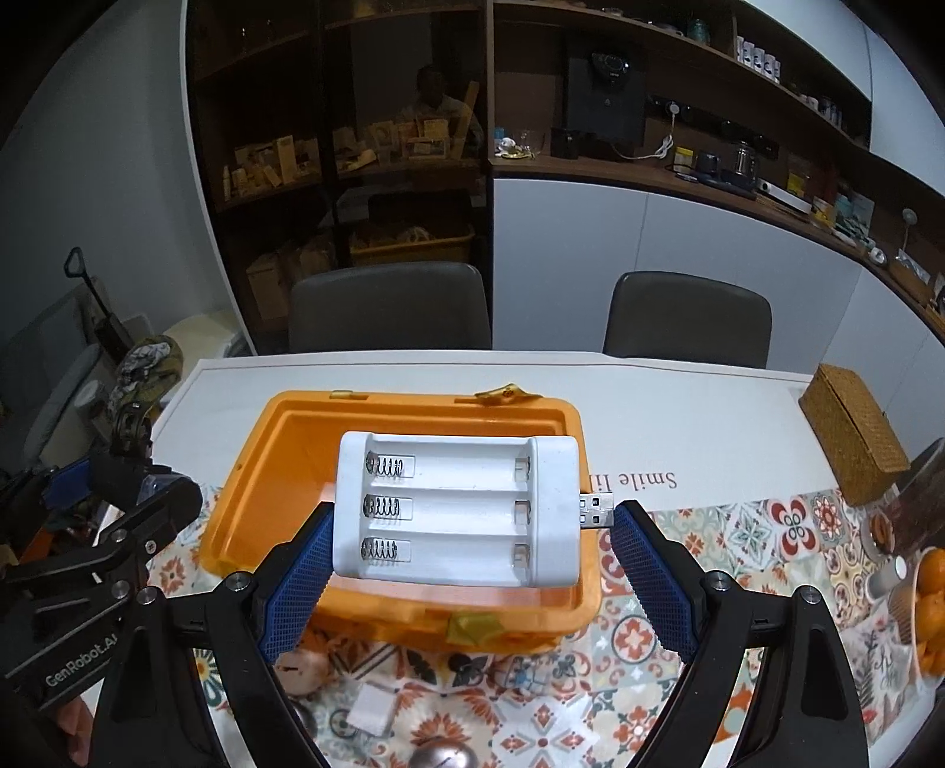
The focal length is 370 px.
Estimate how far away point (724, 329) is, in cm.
56.8
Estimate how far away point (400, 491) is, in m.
0.109
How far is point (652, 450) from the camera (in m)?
0.454
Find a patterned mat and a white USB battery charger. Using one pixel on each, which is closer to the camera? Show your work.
Patterned mat: pixel (739, 568), depth ≈ 32.1 cm
White USB battery charger: pixel (455, 508), depth ≈ 10.8 cm
Depths: 10.8 < 32.1
Closer: white USB battery charger
